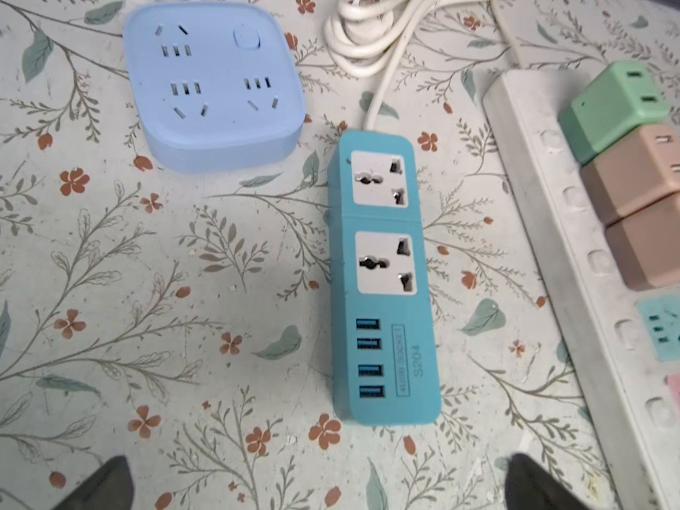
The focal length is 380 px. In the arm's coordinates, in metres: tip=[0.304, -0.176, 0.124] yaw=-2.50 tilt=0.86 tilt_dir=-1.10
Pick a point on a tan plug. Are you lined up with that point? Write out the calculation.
Tan plug: at (640, 174)
Spot straight below the gripper: (273, 450)
Gap right in the picture: about 0.201 m
Gap up in the picture: about 0.133 m
Picture right, in the arm's axes = (cos(yaw), sin(yaw)) = (cos(-2.50), sin(-2.50)) = (-0.801, -0.598)
Picture up, in the arm's axes = (-sin(yaw), cos(yaw)) = (0.598, -0.801)
Move = gap right * picture right + gap up * picture up = 0.201 * (-0.801, -0.598) + 0.133 * (0.598, -0.801) = (-0.081, -0.227) m
Target = tip + move = (0.304, -0.176) + (-0.081, -0.227) = (0.223, -0.403) m
Distance to move = sqrt((-0.081)^2 + (-0.227)^2) = 0.241 m
Lined up (within 0.02 m)? 0.241 >= 0.02, so no
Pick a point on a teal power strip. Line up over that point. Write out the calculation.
Teal power strip: at (384, 274)
Spot straight below the gripper: (273, 450)
Gap right in the picture: about 0.055 m
Gap up in the picture: about 0.082 m
Picture right, in the arm's axes = (cos(yaw), sin(yaw)) = (cos(-2.50), sin(-2.50)) = (-0.801, -0.598)
Picture up, in the arm's axes = (-sin(yaw), cos(yaw)) = (0.598, -0.801)
Move = gap right * picture right + gap up * picture up = 0.055 * (-0.801, -0.598) + 0.082 * (0.598, -0.801) = (0.005, -0.099) m
Target = tip + move = (0.304, -0.176) + (0.005, -0.099) = (0.309, -0.275) m
Distance to move = sqrt(0.005^2 + (-0.099)^2) = 0.099 m
Lined up already (within 0.02 m)? 0.099 >= 0.02, so no
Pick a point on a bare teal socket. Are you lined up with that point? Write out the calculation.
Bare teal socket: at (662, 327)
Spot straight below the gripper: (273, 450)
Gap right in the picture: about 0.231 m
Gap up in the picture: about 0.059 m
Picture right, in the arm's axes = (cos(yaw), sin(yaw)) = (cos(-2.50), sin(-2.50)) = (-0.801, -0.598)
Picture up, in the arm's axes = (-sin(yaw), cos(yaw)) = (0.598, -0.801)
Move = gap right * picture right + gap up * picture up = 0.231 * (-0.801, -0.598) + 0.059 * (0.598, -0.801) = (-0.150, -0.185) m
Target = tip + move = (0.304, -0.176) + (-0.150, -0.185) = (0.154, -0.361) m
Distance to move = sqrt((-0.150)^2 + (-0.185)^2) = 0.238 m
Lined up (within 0.02 m)? 0.238 >= 0.02, so no
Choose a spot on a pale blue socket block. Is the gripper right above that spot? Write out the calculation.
Pale blue socket block: at (213, 86)
Spot straight below the gripper: (273, 450)
Gap right in the picture: about -0.044 m
Gap up in the picture: about 0.183 m
Picture right, in the arm's axes = (cos(yaw), sin(yaw)) = (cos(-2.50), sin(-2.50)) = (-0.801, -0.598)
Picture up, in the arm's axes = (-sin(yaw), cos(yaw)) = (0.598, -0.801)
Move = gap right * picture right + gap up * picture up = -0.044 * (-0.801, -0.598) + 0.183 * (0.598, -0.801) = (0.145, -0.120) m
Target = tip + move = (0.304, -0.176) + (0.145, -0.120) = (0.449, -0.296) m
Distance to move = sqrt(0.145^2 + (-0.120)^2) = 0.188 m
Lined up (within 0.02 m)? 0.188 >= 0.02, so no
